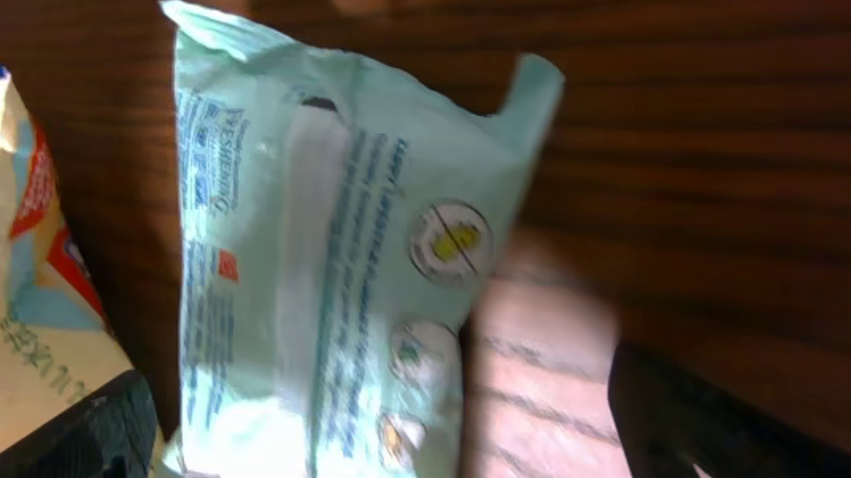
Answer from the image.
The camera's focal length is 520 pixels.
Please tell me if, in the camera image, the end effector must shift up or down to be aimed at the pale green crinkled plastic packet. Use a full sentence.
Answer: In my own camera frame, to point at the pale green crinkled plastic packet I have to go up.
